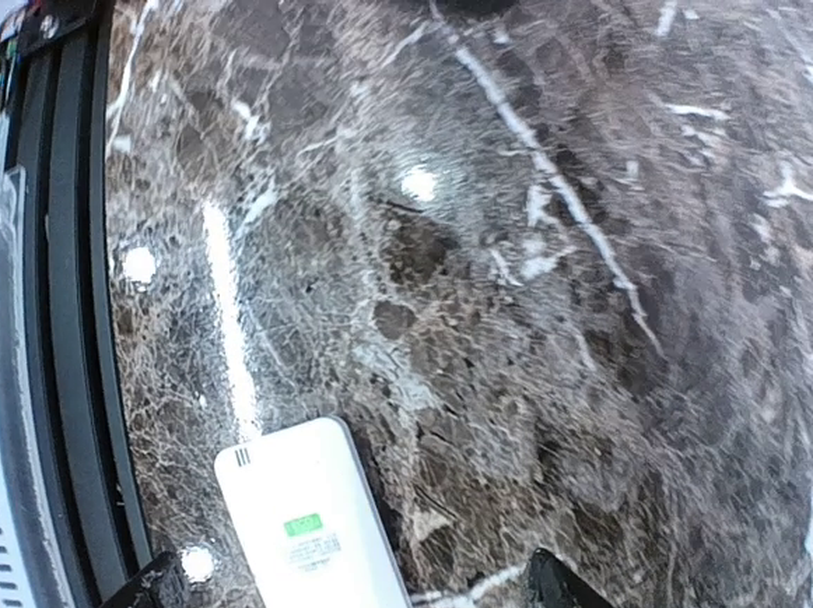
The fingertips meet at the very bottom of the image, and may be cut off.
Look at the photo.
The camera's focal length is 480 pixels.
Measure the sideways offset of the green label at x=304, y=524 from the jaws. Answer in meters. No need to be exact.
left: 0.02
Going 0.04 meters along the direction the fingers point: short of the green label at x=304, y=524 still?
yes
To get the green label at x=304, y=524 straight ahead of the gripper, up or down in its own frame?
down
